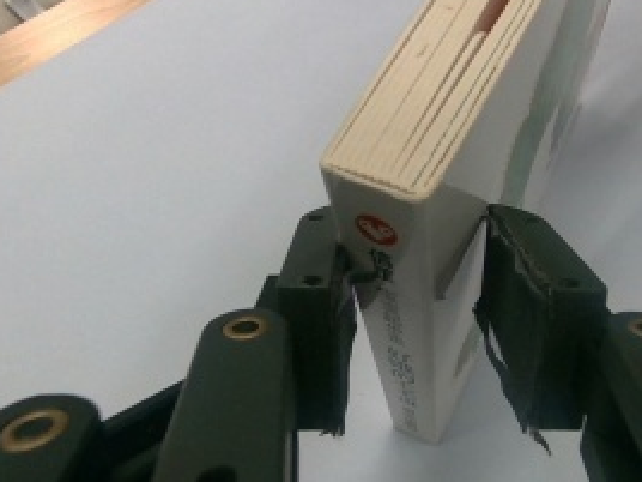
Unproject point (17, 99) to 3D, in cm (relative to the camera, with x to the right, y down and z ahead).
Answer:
(-17.1, -8.0, 32.1)

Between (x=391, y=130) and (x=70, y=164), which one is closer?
(x=391, y=130)

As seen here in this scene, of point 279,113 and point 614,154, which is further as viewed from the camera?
point 279,113

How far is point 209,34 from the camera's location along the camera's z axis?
0.328m

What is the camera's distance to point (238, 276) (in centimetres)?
22.0

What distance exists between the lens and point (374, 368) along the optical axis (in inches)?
7.34

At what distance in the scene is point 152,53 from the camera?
32.6 centimetres

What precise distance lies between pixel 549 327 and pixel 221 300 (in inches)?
6.43

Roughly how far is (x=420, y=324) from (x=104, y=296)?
0.559ft

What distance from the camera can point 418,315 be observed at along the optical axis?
93 millimetres

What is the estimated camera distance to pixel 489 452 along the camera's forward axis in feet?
0.531

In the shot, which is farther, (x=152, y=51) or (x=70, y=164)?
(x=152, y=51)

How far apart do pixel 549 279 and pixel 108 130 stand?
269mm

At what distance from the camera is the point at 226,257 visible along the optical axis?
22.7 centimetres

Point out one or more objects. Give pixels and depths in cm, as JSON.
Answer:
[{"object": "board book", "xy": [453, 209], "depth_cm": 8.1}]

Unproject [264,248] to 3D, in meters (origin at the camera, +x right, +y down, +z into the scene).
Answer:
(-0.023, 0.003, 0.226)

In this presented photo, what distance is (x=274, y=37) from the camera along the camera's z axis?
0.314 m

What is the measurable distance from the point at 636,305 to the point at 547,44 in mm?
123
